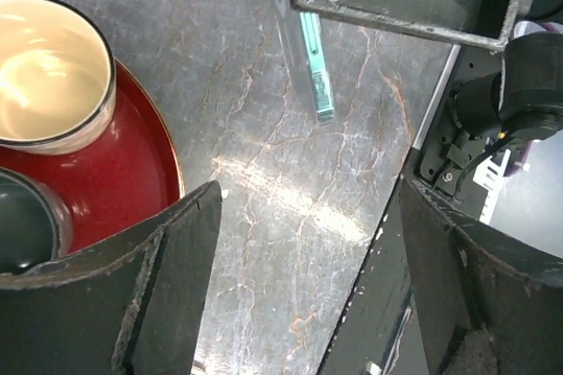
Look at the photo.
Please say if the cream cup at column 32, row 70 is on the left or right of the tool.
The cream cup at column 32, row 70 lies to the gripper's left.
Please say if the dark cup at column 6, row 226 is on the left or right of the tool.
The dark cup at column 6, row 226 lies to the gripper's left.
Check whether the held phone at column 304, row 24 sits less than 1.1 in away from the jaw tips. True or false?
False.
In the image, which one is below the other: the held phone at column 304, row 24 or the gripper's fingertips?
In the image, the gripper's fingertips are below the held phone at column 304, row 24.
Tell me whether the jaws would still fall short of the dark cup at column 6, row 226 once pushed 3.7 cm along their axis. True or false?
True.
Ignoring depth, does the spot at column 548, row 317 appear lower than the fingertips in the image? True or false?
True.
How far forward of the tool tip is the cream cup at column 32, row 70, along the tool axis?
The approach depth from the fingertips to the cream cup at column 32, row 70 is about 14 cm.
